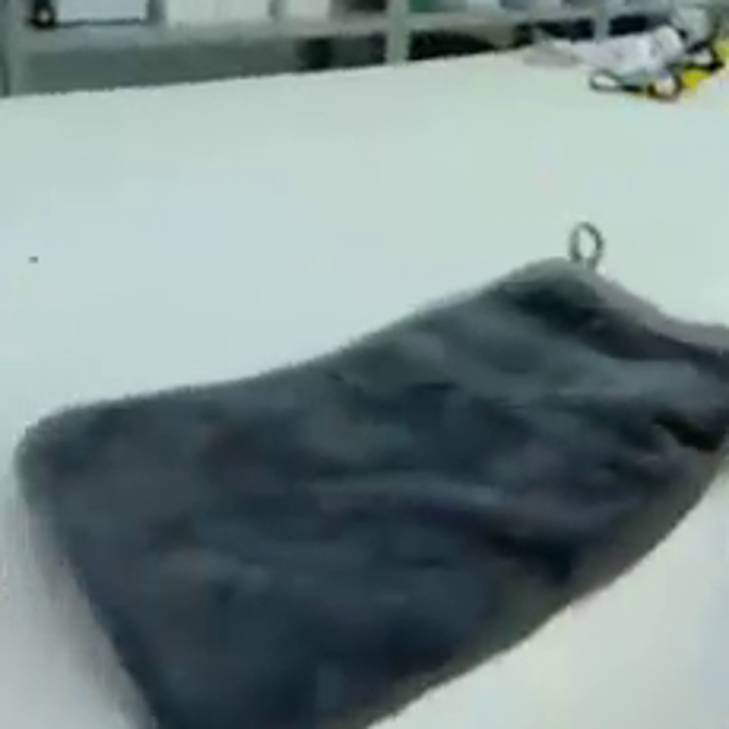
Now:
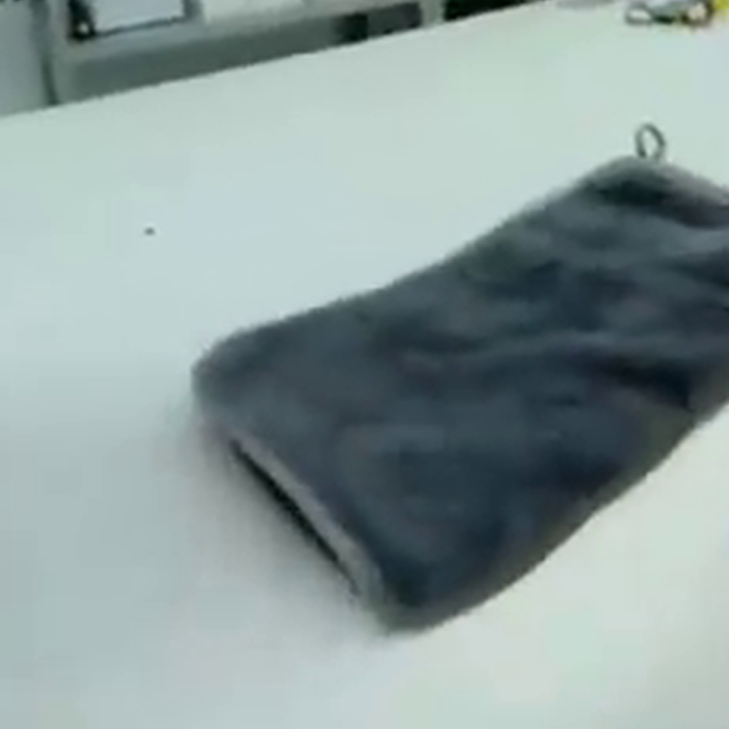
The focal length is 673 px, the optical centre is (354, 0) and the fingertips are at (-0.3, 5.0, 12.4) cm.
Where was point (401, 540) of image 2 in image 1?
[187, 694]
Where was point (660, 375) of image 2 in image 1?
[541, 545]
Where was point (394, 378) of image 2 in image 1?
[228, 497]
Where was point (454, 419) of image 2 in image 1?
[287, 560]
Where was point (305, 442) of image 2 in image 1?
[108, 558]
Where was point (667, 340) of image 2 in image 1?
[557, 502]
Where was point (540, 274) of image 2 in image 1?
[428, 393]
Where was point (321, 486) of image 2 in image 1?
[110, 615]
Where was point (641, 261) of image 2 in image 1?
[549, 396]
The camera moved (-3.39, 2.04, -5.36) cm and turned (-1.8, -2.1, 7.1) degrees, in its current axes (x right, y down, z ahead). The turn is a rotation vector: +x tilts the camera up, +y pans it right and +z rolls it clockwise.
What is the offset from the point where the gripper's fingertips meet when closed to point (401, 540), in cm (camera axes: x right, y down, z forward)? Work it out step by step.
Match in image 1: (187, 694)
Lens distortion: too large to triangulate
Depth by eye: about 16.6 cm
Right of the camera: about 1.6 cm
Down from the camera: about 17.6 cm
From the fingertips = (right, down, depth) - fingertips = (1.6, 17.6, 16.6) - (-0.3, 5.0, 12.4) = (1.9, 12.6, 4.2) cm
Would closing now pinch that exact spot? no
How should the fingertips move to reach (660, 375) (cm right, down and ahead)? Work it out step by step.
Match in image 1: (541, 545)
Lens distortion: too large to triangulate
Depth by eye: about 23.0 cm
Right of the camera: about 13.0 cm
Down from the camera: about 15.8 cm
From the fingertips = (right, down, depth) - fingertips = (13.0, 15.8, 23.0) - (-0.3, 5.0, 12.4) = (13.3, 10.8, 10.6) cm
Would closing now pinch that exact spot? no
